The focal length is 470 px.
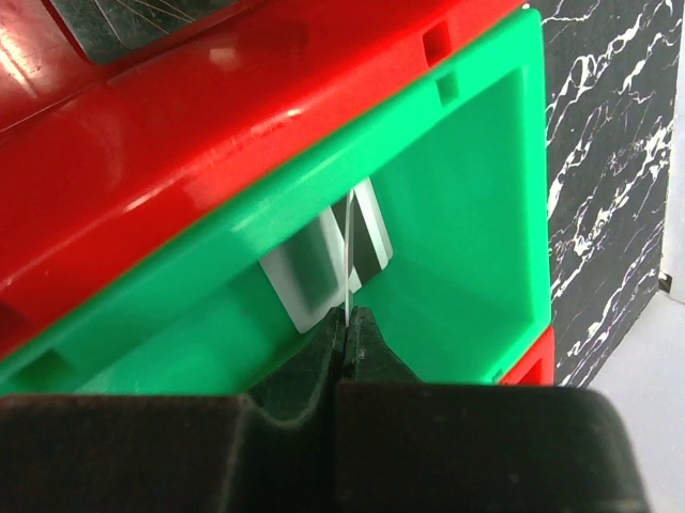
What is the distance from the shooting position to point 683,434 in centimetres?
48.0

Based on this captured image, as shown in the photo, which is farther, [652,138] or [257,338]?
[652,138]

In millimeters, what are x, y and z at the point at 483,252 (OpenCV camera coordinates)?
(52, -1, 168)

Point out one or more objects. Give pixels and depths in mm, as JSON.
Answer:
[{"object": "green bin", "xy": [473, 214], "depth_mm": 159}]

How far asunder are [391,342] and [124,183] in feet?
0.45

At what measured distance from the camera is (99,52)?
12.1 cm

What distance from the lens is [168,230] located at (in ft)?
0.26

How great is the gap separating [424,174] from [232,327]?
0.304ft

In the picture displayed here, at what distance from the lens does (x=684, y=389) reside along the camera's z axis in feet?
1.67

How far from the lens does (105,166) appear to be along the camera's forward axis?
0.08m

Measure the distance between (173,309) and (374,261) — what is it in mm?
141

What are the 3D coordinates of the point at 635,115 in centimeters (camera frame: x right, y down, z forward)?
(22.1, -10.6, 33.5)

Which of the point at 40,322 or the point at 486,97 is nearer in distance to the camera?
the point at 40,322

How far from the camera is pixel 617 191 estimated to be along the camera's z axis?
0.37 m

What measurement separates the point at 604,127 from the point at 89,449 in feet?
1.18

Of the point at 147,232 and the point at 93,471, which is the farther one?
the point at 147,232

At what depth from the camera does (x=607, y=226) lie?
1.245ft

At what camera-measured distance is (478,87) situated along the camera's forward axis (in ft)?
0.33
